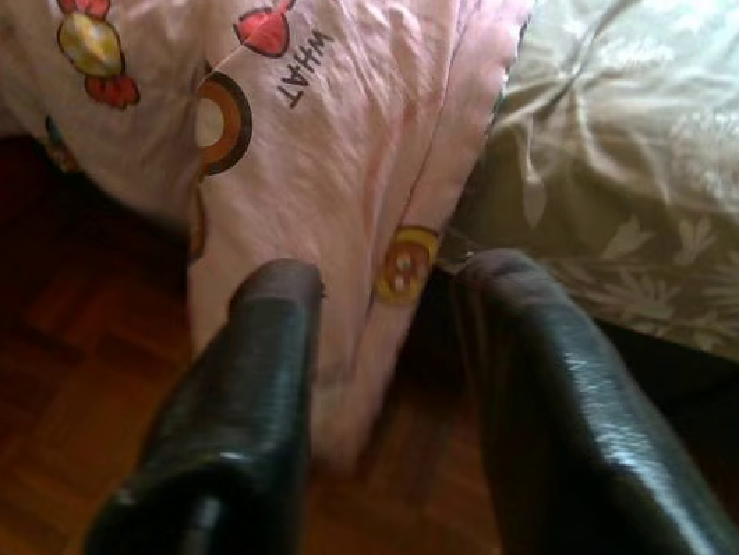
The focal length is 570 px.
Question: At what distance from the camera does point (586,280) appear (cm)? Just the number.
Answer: 62.0

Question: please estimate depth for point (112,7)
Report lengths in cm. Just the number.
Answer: 49.3

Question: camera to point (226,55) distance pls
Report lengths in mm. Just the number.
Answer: 521

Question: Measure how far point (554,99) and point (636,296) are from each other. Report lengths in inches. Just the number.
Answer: 9.6

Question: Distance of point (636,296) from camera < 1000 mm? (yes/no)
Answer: yes

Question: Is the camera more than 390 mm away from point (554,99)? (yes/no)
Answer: yes

